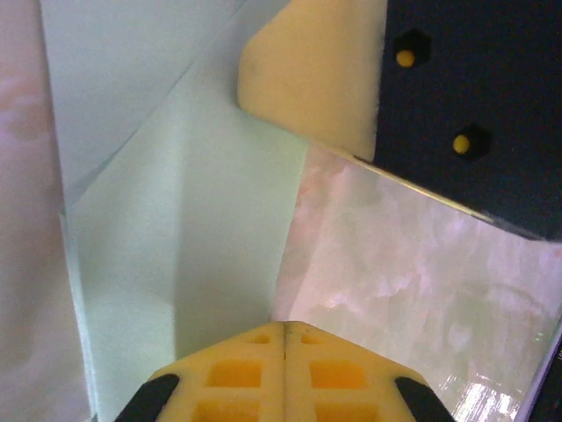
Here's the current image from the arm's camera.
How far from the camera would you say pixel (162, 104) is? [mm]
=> Depth: 73 mm.
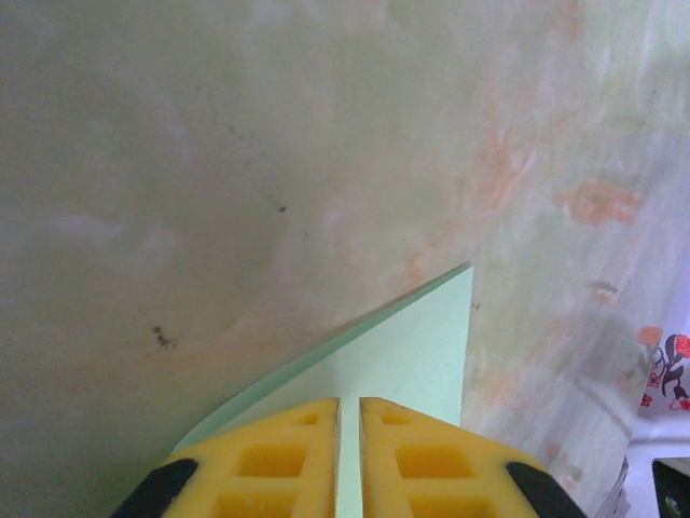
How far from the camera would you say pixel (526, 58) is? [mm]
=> Depth: 129 mm.
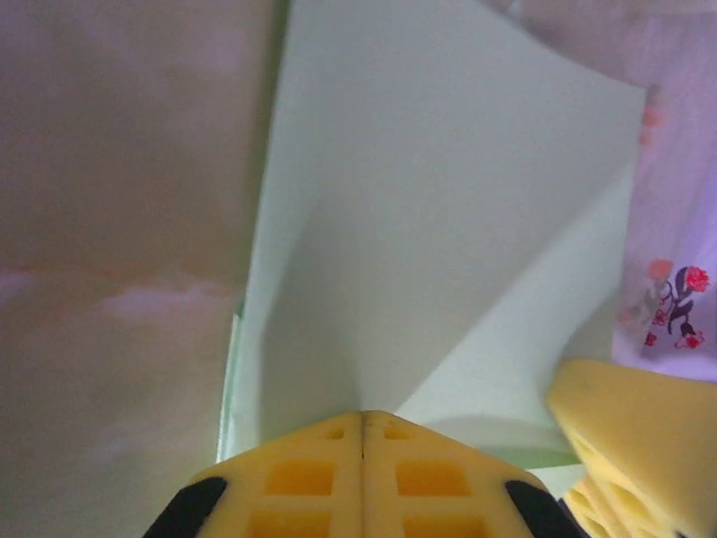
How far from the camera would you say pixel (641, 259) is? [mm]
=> Depth: 333 mm.
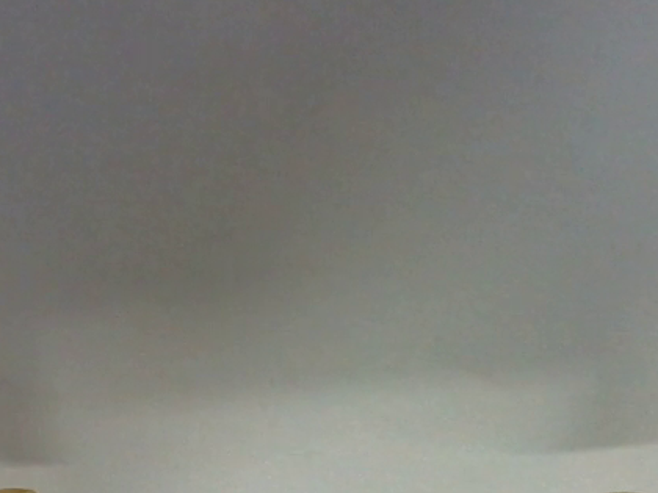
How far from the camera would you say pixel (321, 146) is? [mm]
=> Depth: 85 mm.
